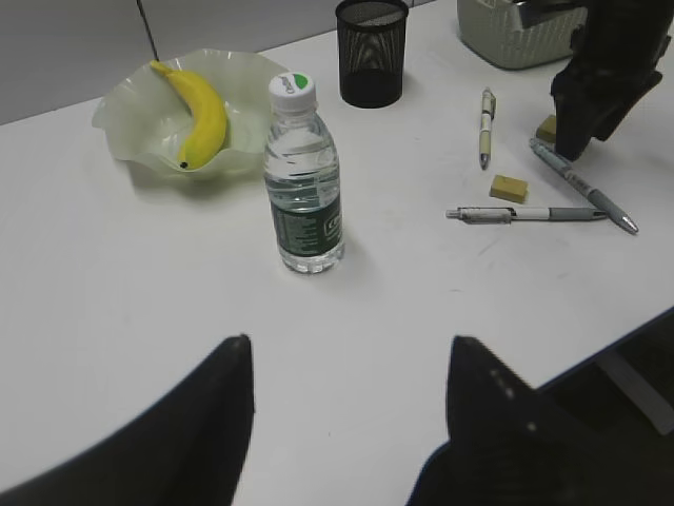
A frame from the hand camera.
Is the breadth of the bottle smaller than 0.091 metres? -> yes
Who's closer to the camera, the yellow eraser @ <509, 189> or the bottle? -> bottle
